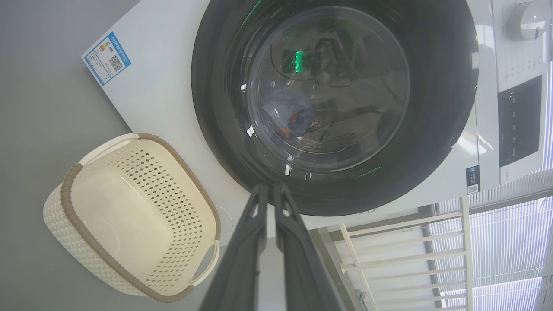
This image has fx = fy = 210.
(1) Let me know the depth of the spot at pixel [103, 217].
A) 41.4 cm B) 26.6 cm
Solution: A)
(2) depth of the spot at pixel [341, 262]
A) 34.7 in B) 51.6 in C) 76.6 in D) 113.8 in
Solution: C)
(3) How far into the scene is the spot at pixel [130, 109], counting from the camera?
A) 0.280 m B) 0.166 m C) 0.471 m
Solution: C)
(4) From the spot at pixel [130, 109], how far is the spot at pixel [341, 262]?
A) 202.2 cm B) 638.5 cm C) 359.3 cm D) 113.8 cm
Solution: A)
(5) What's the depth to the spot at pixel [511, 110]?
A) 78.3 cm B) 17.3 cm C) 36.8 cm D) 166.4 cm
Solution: C)
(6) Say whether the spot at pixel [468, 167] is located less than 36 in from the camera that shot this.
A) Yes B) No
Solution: A)
